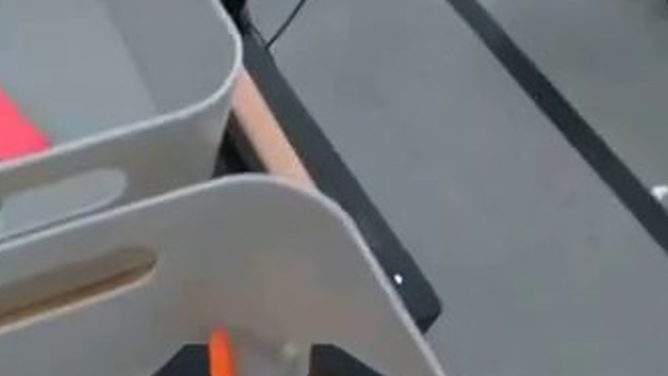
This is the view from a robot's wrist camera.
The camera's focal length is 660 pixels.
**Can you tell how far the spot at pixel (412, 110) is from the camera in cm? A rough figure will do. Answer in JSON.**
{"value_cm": 142}

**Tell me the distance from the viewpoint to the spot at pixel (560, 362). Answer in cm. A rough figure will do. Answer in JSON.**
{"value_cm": 113}

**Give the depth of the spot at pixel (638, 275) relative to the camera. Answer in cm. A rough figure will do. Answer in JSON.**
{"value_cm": 127}

